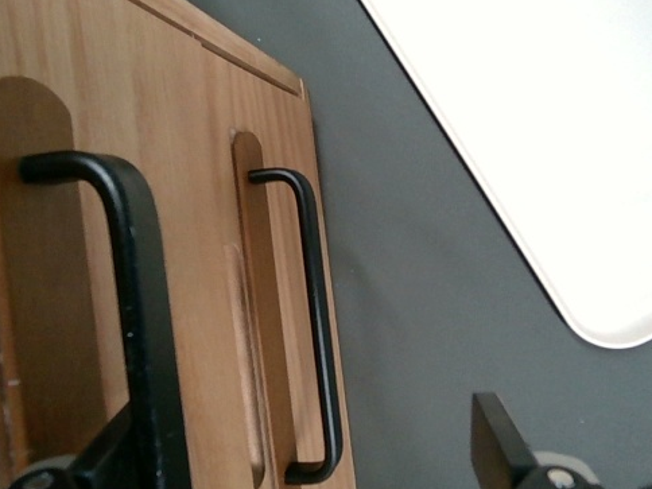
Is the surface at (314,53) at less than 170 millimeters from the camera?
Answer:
no
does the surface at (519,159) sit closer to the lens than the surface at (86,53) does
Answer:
no
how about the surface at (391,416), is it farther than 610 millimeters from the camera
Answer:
no
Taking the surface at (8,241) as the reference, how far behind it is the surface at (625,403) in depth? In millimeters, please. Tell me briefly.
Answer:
206 millimeters farther.
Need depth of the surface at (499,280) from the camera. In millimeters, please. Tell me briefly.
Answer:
364 millimeters from the camera.
